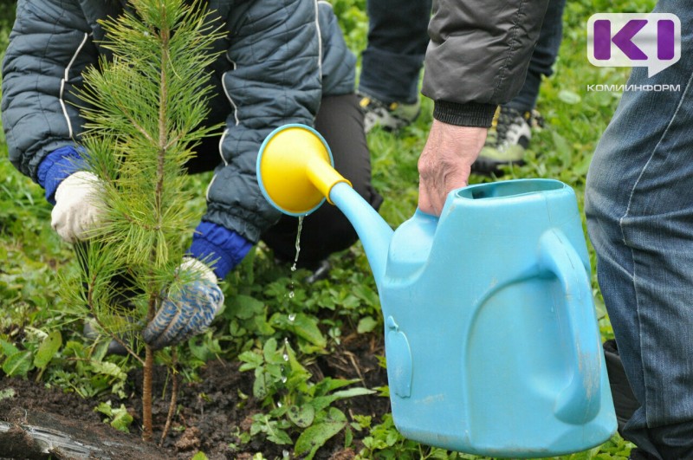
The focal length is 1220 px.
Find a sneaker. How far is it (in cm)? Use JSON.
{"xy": [505, 140], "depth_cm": 293.5}
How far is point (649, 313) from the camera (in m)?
1.645
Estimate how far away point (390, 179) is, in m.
2.939
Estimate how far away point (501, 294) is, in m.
1.512
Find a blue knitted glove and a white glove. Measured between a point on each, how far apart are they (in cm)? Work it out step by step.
Blue knitted glove: pixel (186, 309), depth: about 188.7 cm
White glove: pixel (77, 206), depth: about 191.1 cm
Difference across the image: about 23.6 cm
Depth difference = 191.1 - 188.7 = 2.4 cm
Total distance = sqrt(difference across the image^2 + depth difference^2) = sqrt(23.6^2 + 2.4^2) = 23.7 cm
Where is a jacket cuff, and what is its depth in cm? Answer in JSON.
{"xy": [464, 113], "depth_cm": 162.9}
